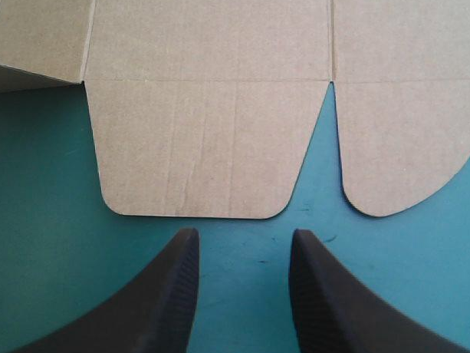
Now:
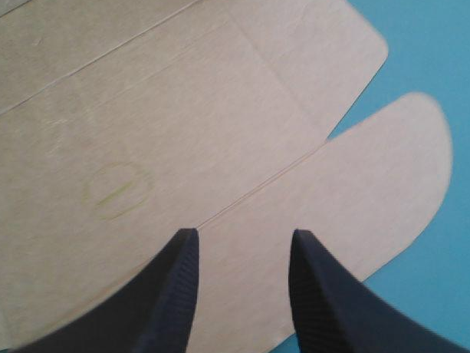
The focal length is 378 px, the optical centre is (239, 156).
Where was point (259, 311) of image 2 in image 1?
hidden
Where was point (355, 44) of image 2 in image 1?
out of view
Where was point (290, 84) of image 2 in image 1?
[327, 15]
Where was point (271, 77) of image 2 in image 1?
[303, 9]
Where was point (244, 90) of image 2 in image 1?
[272, 28]
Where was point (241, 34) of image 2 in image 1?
out of view
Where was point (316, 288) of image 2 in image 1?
on the gripper
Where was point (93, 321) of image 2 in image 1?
on the gripper
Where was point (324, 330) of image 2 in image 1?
on the gripper
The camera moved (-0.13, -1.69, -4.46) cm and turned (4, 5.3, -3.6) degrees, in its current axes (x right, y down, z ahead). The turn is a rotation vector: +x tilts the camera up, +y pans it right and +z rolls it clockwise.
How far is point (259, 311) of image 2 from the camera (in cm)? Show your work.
In image 1: hidden, so can't triangulate
Depth by eye ≈ 27.5 cm
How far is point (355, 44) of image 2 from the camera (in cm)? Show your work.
In image 1: out of view, so can't triangulate
Depth by eye ≈ 35.3 cm
